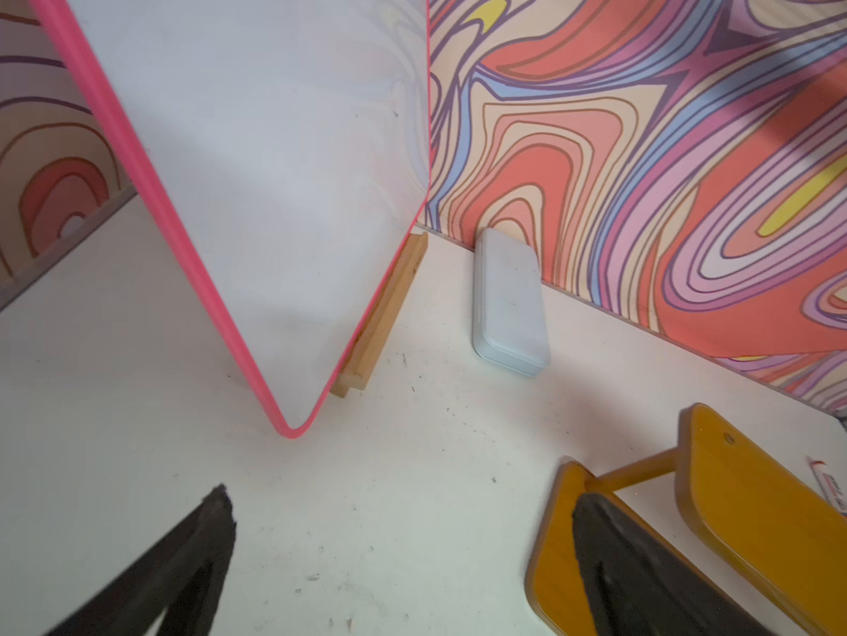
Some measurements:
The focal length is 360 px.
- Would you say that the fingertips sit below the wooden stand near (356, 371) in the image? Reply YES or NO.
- YES
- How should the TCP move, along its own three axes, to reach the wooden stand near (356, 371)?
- left: 3.5 centimetres, down: 7.1 centimetres, forward: 15.9 centimetres
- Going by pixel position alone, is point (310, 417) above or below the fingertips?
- above
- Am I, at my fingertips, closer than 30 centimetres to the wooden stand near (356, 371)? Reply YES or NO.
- YES
